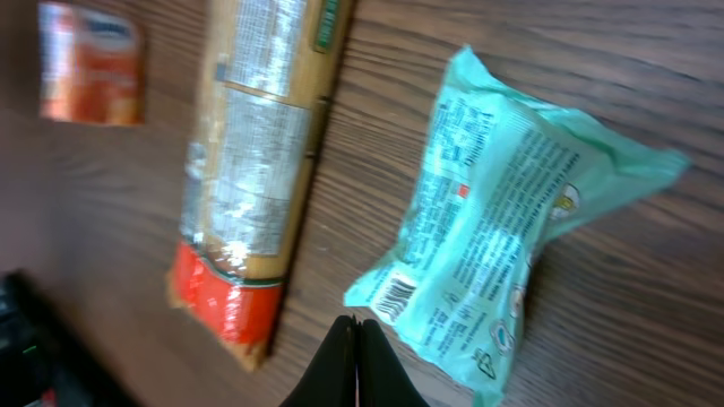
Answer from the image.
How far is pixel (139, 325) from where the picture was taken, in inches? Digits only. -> 12.7
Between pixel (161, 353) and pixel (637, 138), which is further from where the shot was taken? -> pixel (161, 353)
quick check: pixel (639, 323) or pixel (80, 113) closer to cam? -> pixel (639, 323)
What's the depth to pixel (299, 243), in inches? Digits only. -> 8.5
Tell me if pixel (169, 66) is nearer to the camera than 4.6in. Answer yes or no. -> No.
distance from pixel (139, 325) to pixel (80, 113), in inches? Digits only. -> 7.3
